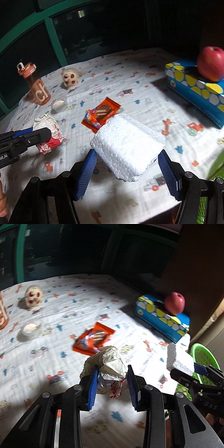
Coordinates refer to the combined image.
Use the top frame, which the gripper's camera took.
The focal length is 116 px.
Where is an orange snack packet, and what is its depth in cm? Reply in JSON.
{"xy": [101, 114], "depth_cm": 29.9}
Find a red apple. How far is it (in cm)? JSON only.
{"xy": [213, 64], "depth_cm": 17.2}
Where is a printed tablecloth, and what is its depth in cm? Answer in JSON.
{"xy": [145, 105], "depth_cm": 31.9}
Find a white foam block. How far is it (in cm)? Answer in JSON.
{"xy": [128, 145], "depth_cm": 10.4}
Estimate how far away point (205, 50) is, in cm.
17.8
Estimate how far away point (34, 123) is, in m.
0.132
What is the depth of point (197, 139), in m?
0.216
